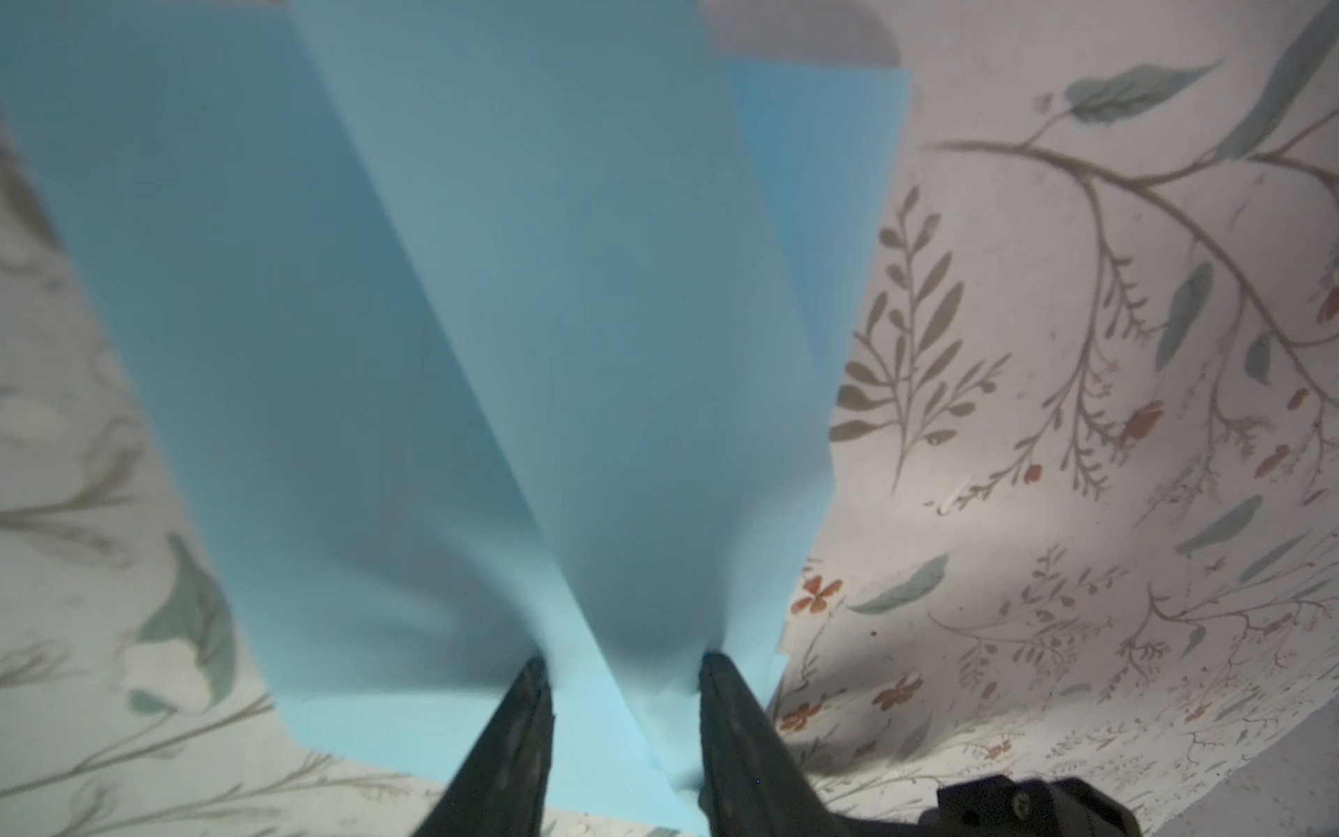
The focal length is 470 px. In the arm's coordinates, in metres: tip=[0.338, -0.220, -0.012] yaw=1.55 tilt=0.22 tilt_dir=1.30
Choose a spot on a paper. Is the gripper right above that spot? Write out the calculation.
Paper: pixel (443, 515)
Where the gripper would land: (621, 662)
Error right in the image ≈ -0.027 m
Error up in the image ≈ 0.042 m
Image right, in the arm's axes = (cos(yaw), sin(yaw)) = (cos(1.55), sin(1.55)) = (0.021, 1.000)
Image up, in the arm's axes = (-sin(yaw), cos(yaw)) = (-1.000, 0.021)
Move = error right × image right + error up × image up = -0.027 × (0.021, 1.000) + 0.042 × (-1.000, 0.021) = (-0.043, -0.026) m
Goal = tip + move = (0.338, -0.220) + (-0.043, -0.026) = (0.295, -0.246) m
Length of the move = √((-0.043)² + (-0.026)²) = 0.050 m
Lined up (within 0.02 m)? 0.050 ≥ 0.02, so no
